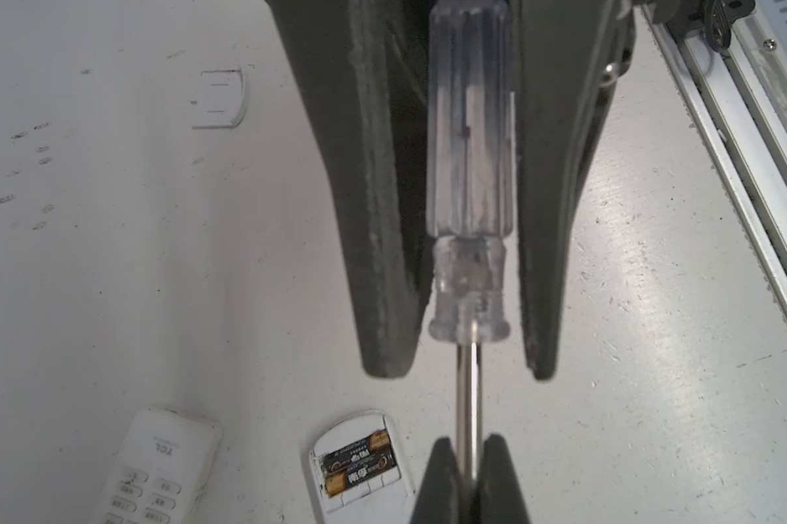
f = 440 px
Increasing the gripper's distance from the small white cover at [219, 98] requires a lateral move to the right.
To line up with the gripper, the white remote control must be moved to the right in this image.
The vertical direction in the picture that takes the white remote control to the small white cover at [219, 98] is up.
